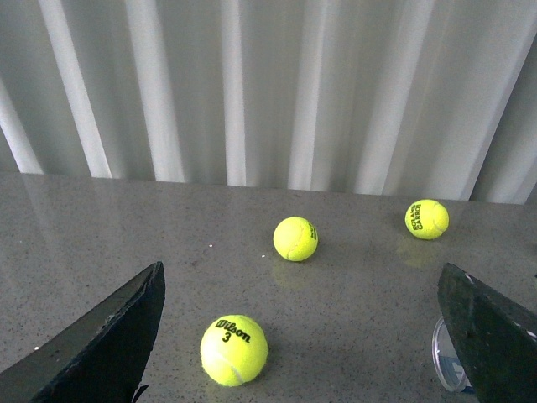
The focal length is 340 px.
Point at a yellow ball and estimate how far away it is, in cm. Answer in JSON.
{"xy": [233, 348], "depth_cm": 32.4}
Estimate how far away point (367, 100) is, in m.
0.627
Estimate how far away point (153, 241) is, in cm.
55.0
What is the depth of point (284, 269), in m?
0.509
